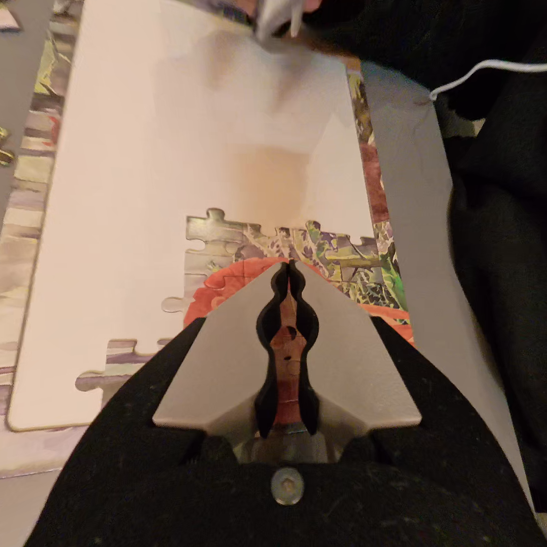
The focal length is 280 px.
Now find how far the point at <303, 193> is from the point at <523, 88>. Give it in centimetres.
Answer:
Measured point to point, the point at <523, 88> and the point at <303, 193> are 17.0 cm apart.
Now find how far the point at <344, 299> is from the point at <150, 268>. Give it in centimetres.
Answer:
Measured point to point, the point at <150, 268> and the point at <344, 299> are 9.9 cm apart.
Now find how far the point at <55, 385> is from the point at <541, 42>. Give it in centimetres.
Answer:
Measured point to point, the point at <541, 42> and the point at <55, 385> are 34.8 cm apart.
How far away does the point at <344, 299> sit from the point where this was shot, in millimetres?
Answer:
In this image, the depth of the point at <344, 299> is roughly 103 mm.
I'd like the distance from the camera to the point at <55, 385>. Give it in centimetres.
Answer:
From the viewpoint of this photo, the point at <55, 385> is 11.9 cm away.
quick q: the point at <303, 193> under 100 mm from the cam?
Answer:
no
